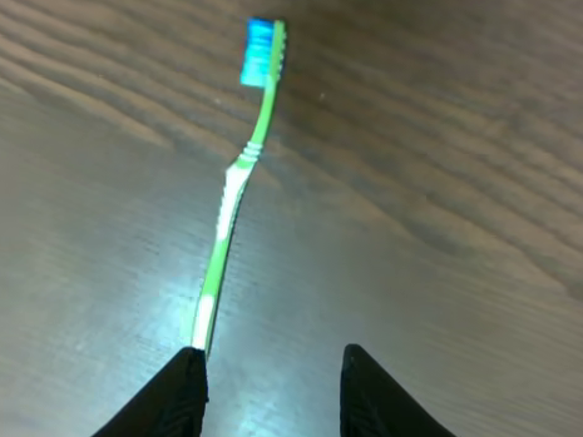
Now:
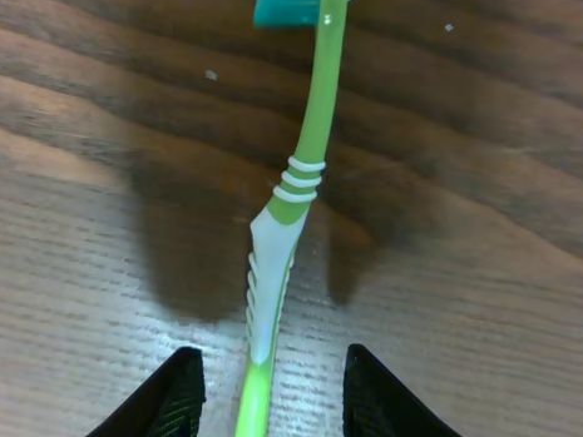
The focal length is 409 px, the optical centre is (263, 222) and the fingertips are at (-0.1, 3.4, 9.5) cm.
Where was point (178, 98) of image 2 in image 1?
[202, 109]
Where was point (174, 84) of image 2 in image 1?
[200, 102]
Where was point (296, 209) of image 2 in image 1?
[248, 165]
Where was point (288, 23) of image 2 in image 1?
[255, 85]
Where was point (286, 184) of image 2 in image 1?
[245, 153]
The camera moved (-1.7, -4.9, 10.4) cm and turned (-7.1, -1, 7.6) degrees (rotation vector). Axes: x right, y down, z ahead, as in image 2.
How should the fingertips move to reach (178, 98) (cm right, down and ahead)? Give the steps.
Same point in image 1: (202, 109)
Lens distortion: small
Corrected for the turn = (202, 109) rotated by (7.1, 1, -7.6) degrees = (188, 62)
Shift in y = 62 - 98 = -36 px
Pixels from centre = 62 - 222 = -160 px
Depth = (focal length * move down - pixels from centre * move ahead) / shift = (409 * (-4.9) - (-160) * 10.4) / (-36) = (-2004.1 - (-1664)) / (-36) = -340.1 / (-36) = 9.4 cm
Right of the camera = (x - centre x) * depth / focal length = (178 - 263) * 9.4 / 409 = -2.0 cm
Down from the camera = (y - centre y) * depth / focal length = (98 - 222) * 9.4 / 409 = -2.8 cm
From the fingertips = (right, down, depth) - fingertips = (-2.0, -2.8, 9.4) - (-0.1, 3.4, 9.5) = (-1.9, -6.2, -0.1) cm
Between the fingers? no
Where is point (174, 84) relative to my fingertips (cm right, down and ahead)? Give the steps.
Same point in image 1: (200, 102)
Lens distortion: small
Corrected for the turn = (200, 102) rotated by (7.1, 1, -7.6) degrees = (185, 55)
Shift in y = 55 - 84 = -29 px
Pixels from centre = 55 - 222 = -167 px
Depth = (focal length * move down - pixels from centre * move ahead) / shift = (409 * (-4.9) - (-167) * 10.4) / (-29) = (-2004.1 - (-1736.8)) / (-29) = -267.3 / (-29) = 9.2 cm
Right of the camera = (x - centre x) * depth / focal length = (174 - 263) * 9.2 / 409 = -2.0 cm
Down from the camera = (y - centre y) * depth / focal length = (84 - 222) * 9.2 / 409 = -3.1 cm
From the fingertips = (right, down, depth) - fingertips = (-2.0, -3.1, 9.2) - (-0.1, 3.4, 9.5) = (-1.9, -6.5, -0.3) cm
Between the fingers? no
